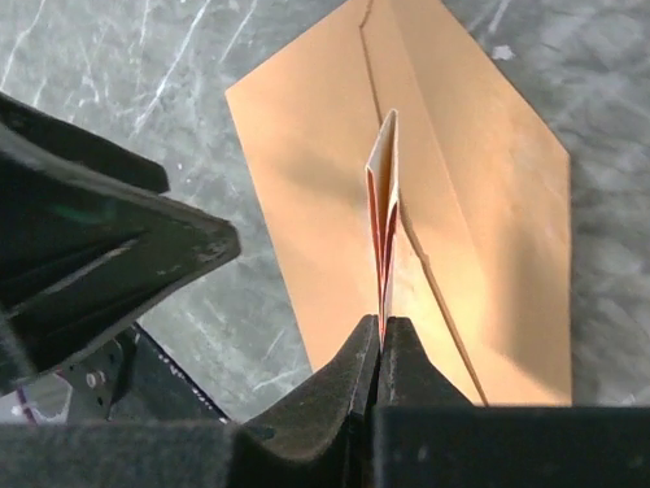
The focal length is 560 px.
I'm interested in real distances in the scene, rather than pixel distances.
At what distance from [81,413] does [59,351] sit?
0.304 meters

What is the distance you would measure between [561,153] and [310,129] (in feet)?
0.415

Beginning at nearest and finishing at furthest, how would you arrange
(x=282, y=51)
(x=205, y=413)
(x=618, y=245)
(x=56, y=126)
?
(x=618, y=245)
(x=56, y=126)
(x=282, y=51)
(x=205, y=413)

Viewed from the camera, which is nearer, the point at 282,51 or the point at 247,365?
the point at 282,51

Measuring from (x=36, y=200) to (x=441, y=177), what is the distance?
5.92 inches

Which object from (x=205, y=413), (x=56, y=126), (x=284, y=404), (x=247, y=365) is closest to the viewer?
(x=284, y=404)

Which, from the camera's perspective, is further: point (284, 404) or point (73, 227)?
point (73, 227)

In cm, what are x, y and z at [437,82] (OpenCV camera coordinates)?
(4.9, -6.9, 23.9)

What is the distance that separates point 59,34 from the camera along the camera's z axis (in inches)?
16.64

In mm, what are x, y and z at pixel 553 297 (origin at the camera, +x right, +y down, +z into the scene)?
(92, 22, 216)

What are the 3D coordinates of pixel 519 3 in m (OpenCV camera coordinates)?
(0.076, -0.095, 0.214)

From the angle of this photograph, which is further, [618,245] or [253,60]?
[253,60]

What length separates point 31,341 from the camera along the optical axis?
17.7 centimetres

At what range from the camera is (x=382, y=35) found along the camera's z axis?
0.254 meters

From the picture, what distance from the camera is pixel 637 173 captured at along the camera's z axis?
0.192 metres

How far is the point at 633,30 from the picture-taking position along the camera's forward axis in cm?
18.8

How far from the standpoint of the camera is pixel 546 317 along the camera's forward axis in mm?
219

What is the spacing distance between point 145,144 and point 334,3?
0.536ft

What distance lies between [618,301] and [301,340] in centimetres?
16.6

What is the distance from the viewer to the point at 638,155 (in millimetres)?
191

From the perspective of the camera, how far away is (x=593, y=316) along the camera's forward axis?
20.7 centimetres

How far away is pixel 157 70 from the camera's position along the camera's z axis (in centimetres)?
35.9

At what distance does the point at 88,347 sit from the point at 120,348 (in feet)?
0.755
